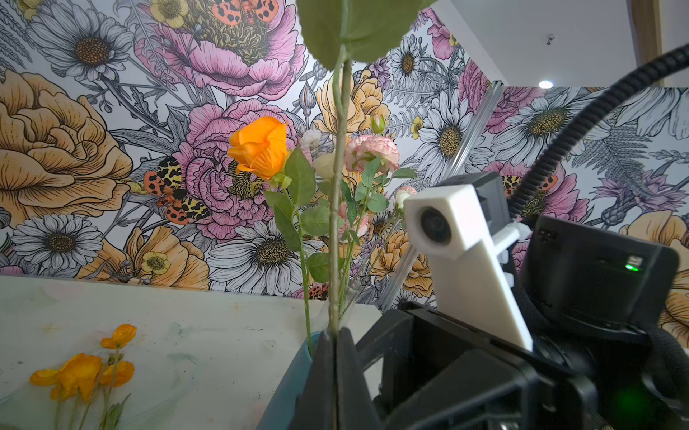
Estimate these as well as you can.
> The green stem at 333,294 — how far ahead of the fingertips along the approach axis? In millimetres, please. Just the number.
13
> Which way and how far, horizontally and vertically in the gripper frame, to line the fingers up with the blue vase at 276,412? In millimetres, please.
76 to the left / 284 down
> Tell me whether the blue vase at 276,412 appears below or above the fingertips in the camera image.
below
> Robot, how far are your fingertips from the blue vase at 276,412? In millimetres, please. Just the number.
315
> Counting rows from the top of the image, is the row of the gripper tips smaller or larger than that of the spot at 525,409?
smaller
